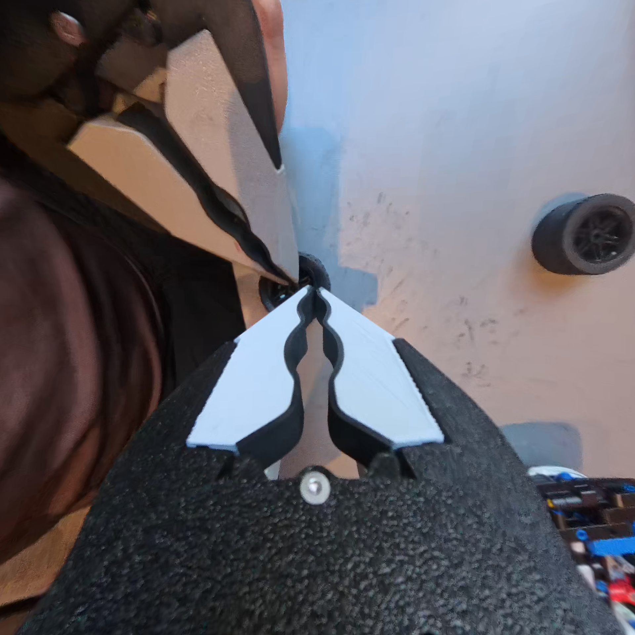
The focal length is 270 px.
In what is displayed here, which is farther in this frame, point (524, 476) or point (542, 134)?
point (542, 134)

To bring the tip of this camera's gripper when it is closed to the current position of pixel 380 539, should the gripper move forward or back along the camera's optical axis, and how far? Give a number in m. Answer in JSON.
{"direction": "back", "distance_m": 0.108}

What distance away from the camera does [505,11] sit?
148 mm

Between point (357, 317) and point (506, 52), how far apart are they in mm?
180

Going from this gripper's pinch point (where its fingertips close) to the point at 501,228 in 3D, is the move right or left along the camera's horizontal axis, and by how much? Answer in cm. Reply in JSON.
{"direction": "right", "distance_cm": 11.6}

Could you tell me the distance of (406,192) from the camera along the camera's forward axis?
6.55 inches

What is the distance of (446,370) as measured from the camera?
184 millimetres

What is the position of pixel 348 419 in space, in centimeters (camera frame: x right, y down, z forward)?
(0.8, 2.7, 6.9)

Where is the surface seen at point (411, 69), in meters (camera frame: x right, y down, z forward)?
(0.054, -0.144, 0.155)

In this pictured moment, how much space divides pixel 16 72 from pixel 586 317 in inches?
11.35

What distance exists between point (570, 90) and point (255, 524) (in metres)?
0.252

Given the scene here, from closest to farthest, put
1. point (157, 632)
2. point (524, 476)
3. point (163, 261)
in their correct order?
point (157, 632), point (524, 476), point (163, 261)

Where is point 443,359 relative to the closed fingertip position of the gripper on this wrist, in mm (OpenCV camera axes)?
(87, 43, 30)

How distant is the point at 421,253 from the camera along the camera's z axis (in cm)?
17.2

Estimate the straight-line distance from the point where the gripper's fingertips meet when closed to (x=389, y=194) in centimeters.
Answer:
7.9

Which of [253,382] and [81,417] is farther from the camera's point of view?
[81,417]

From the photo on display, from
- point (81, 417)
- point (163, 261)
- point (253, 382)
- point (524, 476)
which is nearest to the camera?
point (524, 476)

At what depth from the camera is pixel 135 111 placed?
93 mm

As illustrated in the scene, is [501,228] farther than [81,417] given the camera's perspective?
No

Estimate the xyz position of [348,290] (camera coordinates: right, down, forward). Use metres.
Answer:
(0.021, -0.018, 0.178)

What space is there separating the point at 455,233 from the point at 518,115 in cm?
7.3

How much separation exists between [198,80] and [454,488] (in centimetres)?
12.9

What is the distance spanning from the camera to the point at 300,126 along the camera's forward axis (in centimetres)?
16.2

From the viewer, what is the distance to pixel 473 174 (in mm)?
163

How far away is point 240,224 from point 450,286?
135 mm

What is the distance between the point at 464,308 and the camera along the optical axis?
177 mm

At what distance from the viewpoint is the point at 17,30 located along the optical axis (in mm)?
70
